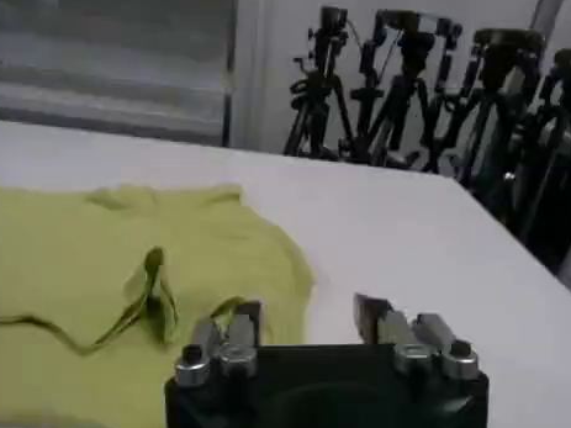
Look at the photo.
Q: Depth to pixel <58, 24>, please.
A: 142 centimeters.
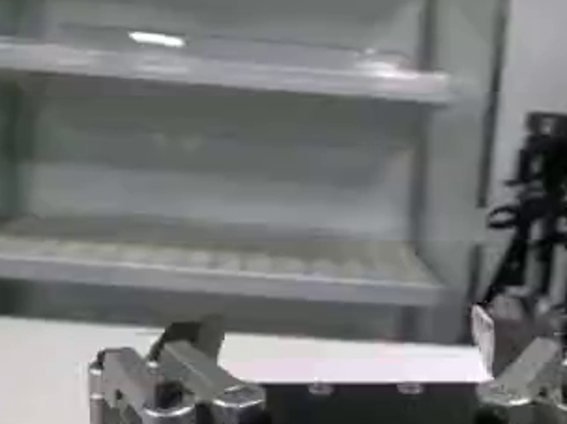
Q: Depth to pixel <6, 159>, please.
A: 142 centimeters.
